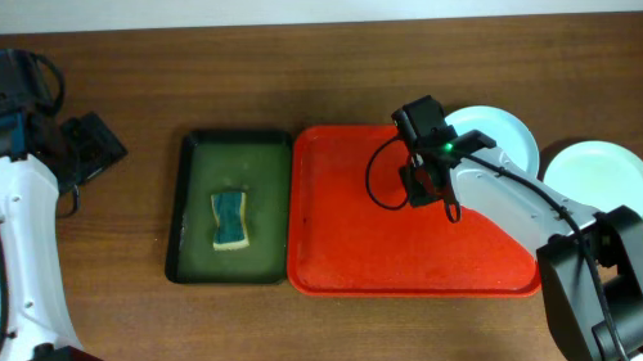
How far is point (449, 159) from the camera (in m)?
0.65
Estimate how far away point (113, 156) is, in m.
0.71
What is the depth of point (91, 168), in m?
0.69
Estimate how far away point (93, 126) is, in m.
0.71
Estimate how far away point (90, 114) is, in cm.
71.5
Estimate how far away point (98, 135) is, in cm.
70.9
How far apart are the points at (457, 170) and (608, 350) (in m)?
0.24
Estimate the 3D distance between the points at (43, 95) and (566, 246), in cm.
52.0
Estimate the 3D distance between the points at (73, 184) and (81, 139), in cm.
5.3
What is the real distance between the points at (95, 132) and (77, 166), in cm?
7.4
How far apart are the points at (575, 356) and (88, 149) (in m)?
0.57
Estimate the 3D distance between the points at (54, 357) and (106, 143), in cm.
36.6
